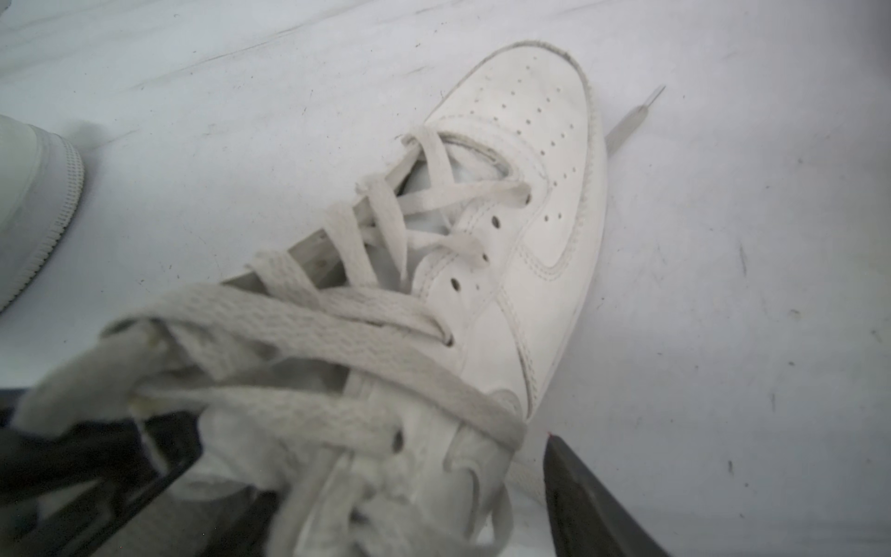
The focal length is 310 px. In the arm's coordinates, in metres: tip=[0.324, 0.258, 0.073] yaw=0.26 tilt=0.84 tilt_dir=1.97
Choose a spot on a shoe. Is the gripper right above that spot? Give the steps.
Shoe: pixel (521, 242)
Spot straight below the gripper: (452, 437)
Offset right in the image ≈ 0.031 m
Offset up in the image ≈ 0.066 m
Image right, in the arm's axes = (cos(yaw), sin(yaw)) = (cos(0.26), sin(0.26)) = (0.966, 0.257)
Image up, in the arm's axes = (-sin(yaw), cos(yaw)) = (-0.257, 0.966)
Move = offset right × image right + offset up × image up = 0.031 × (0.966, 0.257) + 0.066 × (-0.257, 0.966) = (0.013, 0.072) m
Target = tip + move = (0.324, 0.258) + (0.013, 0.072) = (0.337, 0.330) m
Length of the move = √(0.013² + 0.072²) = 0.073 m
Lined up (within 0.02 m)? 0.073 ≥ 0.02, so no
